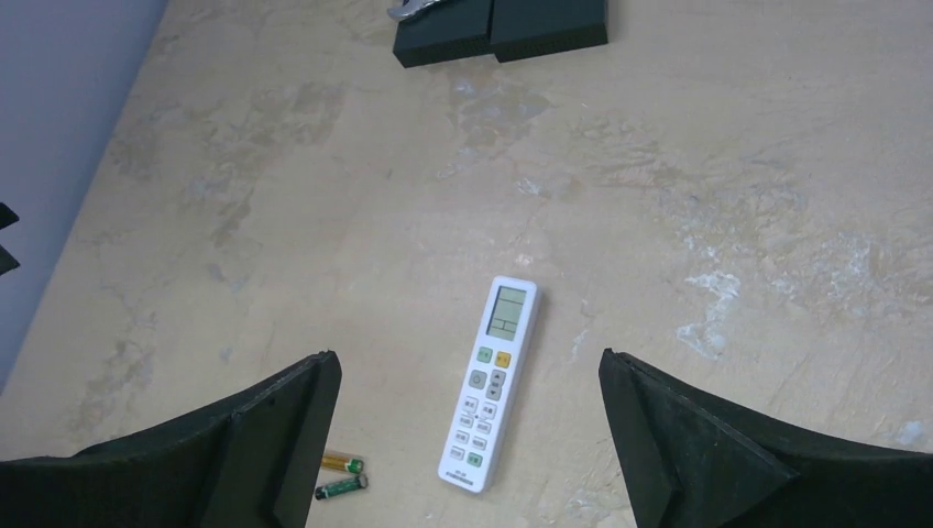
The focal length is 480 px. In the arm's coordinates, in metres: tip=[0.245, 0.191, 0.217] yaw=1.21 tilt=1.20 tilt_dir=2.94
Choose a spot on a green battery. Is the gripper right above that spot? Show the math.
Green battery: at (354, 483)
Where the gripper would land: (586, 406)
Offset right in the picture ≈ -0.176 m
Offset up in the picture ≈ -0.052 m
Picture right, in the arm's axes = (cos(yaw), sin(yaw)) = (cos(1.21), sin(1.21)) = (0.353, 0.936)
Picture up, in the arm's axes = (-sin(yaw), cos(yaw)) = (-0.936, 0.353)
Move = offset right × picture right + offset up × picture up = -0.176 × (0.353, 0.936) + (-0.052) × (-0.936, 0.353) = (-0.013, -0.183) m
New position = tip + move = (0.245, 0.191) + (-0.013, -0.183) = (0.232, 0.008) m
Length of the move = √((-0.013)² + (-0.183)²) = 0.183 m
Lined up (within 0.02 m)? 0.183 ≥ 0.02, so no
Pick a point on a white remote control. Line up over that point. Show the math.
White remote control: at (503, 334)
Where the gripper would land: (586, 406)
Offset right in the picture ≈ -0.052 m
Offset up in the picture ≈ 0.050 m
Picture right, in the arm's axes = (cos(yaw), sin(yaw)) = (cos(1.21), sin(1.21)) = (0.353, 0.936)
Picture up, in the arm's axes = (-sin(yaw), cos(yaw)) = (-0.936, 0.353)
Move = offset right × picture right + offset up × picture up = -0.052 × (0.353, 0.936) + 0.050 × (-0.936, 0.353) = (-0.065, -0.031) m
New position = tip + move = (0.245, 0.191) + (-0.065, -0.031) = (0.180, 0.160) m
Length of the move = √((-0.065)² + (-0.031)²) = 0.072 m
Lined up before moving (within 0.02 m)? 0.072 ≥ 0.02, so no
